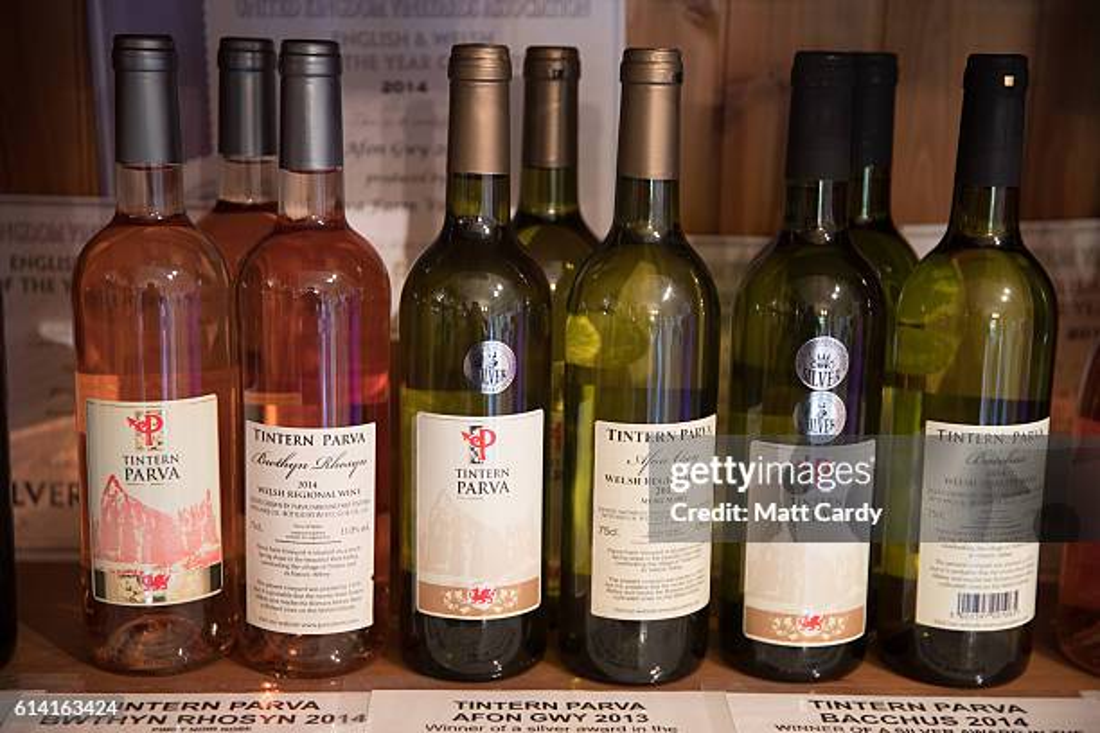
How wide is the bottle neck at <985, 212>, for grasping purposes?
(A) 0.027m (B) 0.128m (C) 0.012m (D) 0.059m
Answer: A
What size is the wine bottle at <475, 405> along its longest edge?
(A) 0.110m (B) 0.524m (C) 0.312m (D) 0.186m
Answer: C
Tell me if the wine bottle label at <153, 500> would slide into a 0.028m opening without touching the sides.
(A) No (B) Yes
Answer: A
